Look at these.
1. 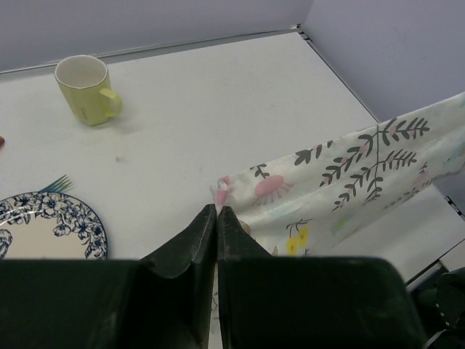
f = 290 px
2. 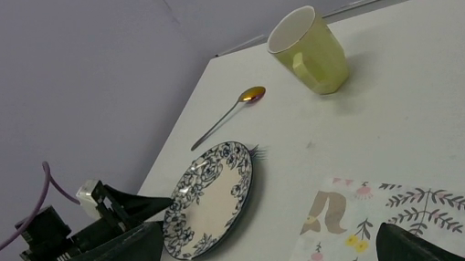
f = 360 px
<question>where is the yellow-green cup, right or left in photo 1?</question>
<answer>left</answer>
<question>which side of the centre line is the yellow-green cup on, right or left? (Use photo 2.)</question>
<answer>right</answer>
